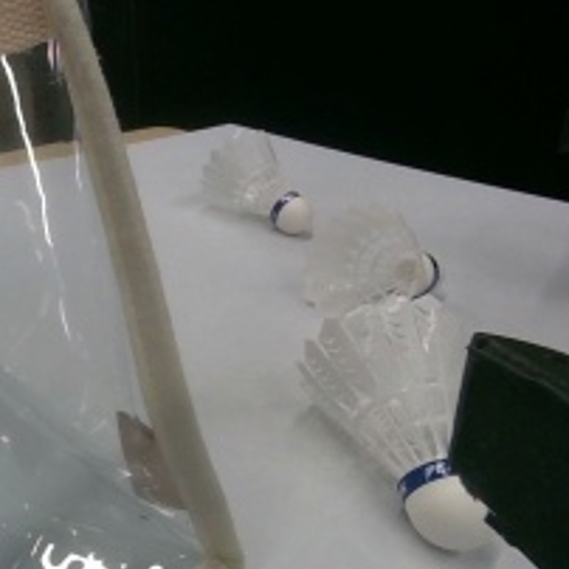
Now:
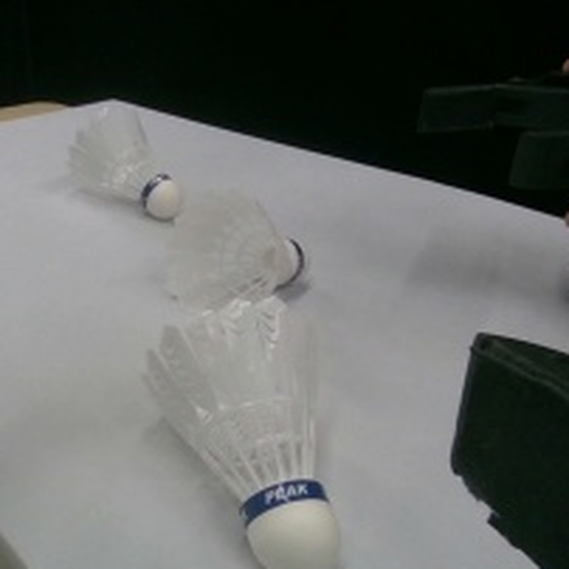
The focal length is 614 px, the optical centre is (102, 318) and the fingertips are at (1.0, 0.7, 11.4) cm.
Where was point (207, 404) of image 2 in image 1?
[366, 388]
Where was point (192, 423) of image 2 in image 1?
[351, 406]
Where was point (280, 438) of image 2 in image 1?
[437, 420]
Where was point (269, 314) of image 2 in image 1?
[424, 309]
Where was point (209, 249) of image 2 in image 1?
[345, 260]
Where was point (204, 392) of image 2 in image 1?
[363, 378]
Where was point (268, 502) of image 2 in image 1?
[427, 476]
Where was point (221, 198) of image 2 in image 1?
[361, 213]
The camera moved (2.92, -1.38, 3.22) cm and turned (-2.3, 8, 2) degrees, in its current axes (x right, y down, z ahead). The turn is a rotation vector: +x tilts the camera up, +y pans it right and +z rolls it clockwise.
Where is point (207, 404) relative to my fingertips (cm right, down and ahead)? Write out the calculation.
Same point in image 1: (366, 388)
Lens distortion: small
Without the rotation = (366, 388) rotated by (2.3, -8, -2) degrees = (271, 353)
Parallax in x = 271 - 207 = 64 px
Pixels from centre = 271 - 102 = 169 px
Depth = (focal length * move right - pixels from centre * move ahead) / parallax = (614 * 2.92 - 169 * 3.22) / 64 = (1792.88 - 544.18) / 64 = 1248.7 / 64 = 19.5 cm
Right of the camera = (x - centre x) * depth / focal length = (207 - 102) * 19.5 / 614 = 3.3 cm
Down from the camera = (y - centre y) * depth / focal length = (404 - 318) * 19.5 / 614 = 2.7 cm
Offset = (right, down, depth) - fingertips = (3.3, 2.7, 19.5) - (1.0, 0.7, 11.4) = (2.3, 2.0, 8.1) cm
If I closed now, would that point be between the fingertips? no
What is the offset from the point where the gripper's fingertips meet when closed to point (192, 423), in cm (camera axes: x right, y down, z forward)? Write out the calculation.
Same point in image 1: (351, 406)
Lens distortion: small
Without the rotation = (351, 406) rotated by (2.3, -8, -2) degrees = (257, 371)
Parallax in x = 257 - 192 = 65 px
Pixels from centre = 257 - 102 = 155 px
Depth = (focal length * move right - pixels from centre * move ahead) / parallax = (614 * 2.92 - 155 * 3.22) / 65 = (1792.88 - 499.1) / 65 = 1293.78 / 65 = 19.9 cm
Right of the camera = (x - centre x) * depth / focal length = (192 - 102) * 19.9 / 614 = 2.9 cm
Down from the camera = (y - centre y) * depth / focal length = (423 - 318) * 19.9 / 614 = 3.4 cm
Offset = (right, down, depth) - fingertips = (2.9, 3.4, 19.9) - (1.0, 0.7, 11.4) = (1.9, 2.7, 8.5) cm
If I closed now, would that point be between the fingertips? no
